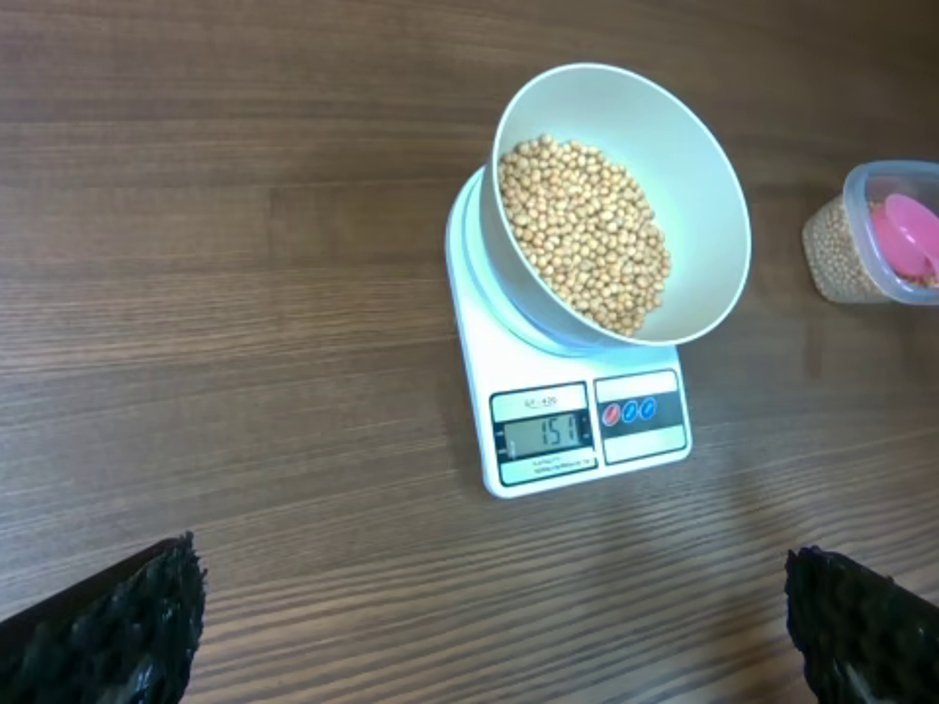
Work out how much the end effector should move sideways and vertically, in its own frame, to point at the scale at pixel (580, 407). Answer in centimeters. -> 4.3 centimeters to the right, 13.3 centimeters down
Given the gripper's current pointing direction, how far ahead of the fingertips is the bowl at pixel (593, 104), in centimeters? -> 33.9 centimeters
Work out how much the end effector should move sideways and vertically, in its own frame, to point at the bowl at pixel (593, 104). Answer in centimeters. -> 5.0 centimeters to the right, 3.9 centimeters up
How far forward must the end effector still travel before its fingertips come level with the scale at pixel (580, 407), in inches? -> 10.7 inches
